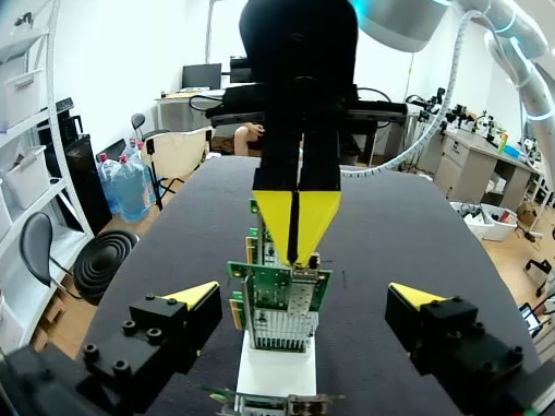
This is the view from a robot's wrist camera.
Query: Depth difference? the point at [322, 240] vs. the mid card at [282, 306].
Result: Estimated 0.223 m.
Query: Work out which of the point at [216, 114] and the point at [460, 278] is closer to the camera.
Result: The point at [216, 114] is closer to the camera.
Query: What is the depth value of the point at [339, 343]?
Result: Maybe 0.228 m.
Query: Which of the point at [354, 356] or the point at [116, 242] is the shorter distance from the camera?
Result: The point at [354, 356] is closer.
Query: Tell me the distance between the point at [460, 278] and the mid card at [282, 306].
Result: Around 0.340 m.
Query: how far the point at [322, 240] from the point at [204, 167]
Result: That's roughly 0.386 m.
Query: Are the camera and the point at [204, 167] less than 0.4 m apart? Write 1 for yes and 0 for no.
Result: 0
